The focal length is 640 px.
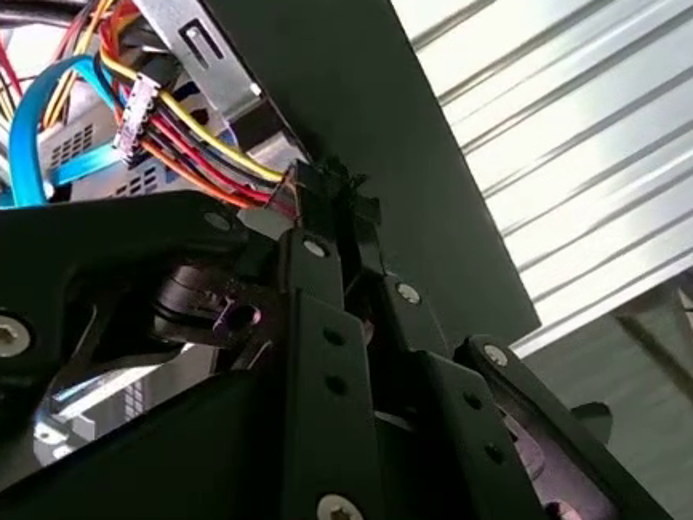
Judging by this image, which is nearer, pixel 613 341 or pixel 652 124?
pixel 652 124

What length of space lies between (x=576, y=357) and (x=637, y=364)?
7.50 inches

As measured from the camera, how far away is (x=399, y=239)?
0.192m

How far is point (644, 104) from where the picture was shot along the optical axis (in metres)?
0.416

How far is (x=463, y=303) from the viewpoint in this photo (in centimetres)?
21.7

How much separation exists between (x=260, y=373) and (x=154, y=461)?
24mm

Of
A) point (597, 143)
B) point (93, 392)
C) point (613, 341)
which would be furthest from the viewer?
point (613, 341)

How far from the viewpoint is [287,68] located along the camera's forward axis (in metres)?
0.150

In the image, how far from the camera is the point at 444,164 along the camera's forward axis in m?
0.180

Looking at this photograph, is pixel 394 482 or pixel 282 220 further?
pixel 282 220

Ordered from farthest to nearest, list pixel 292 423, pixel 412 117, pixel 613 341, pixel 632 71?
pixel 613 341 → pixel 632 71 → pixel 412 117 → pixel 292 423

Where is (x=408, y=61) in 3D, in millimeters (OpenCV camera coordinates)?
(15, -49, 158)

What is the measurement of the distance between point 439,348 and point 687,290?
0.654 meters

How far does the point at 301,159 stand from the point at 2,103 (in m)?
0.132

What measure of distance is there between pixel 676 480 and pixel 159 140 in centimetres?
267.4

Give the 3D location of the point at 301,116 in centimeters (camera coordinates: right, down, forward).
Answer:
(-1.1, -3.6, 15.9)

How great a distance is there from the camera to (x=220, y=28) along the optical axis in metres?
0.144

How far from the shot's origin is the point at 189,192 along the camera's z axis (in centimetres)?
11.2

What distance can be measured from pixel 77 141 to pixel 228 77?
6.04 inches

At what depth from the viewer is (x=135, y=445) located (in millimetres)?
68

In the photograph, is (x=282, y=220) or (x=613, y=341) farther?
(x=613, y=341)

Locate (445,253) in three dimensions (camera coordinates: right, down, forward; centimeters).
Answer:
(3.0, -0.2, 20.1)

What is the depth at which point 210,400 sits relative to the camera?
0.079 meters
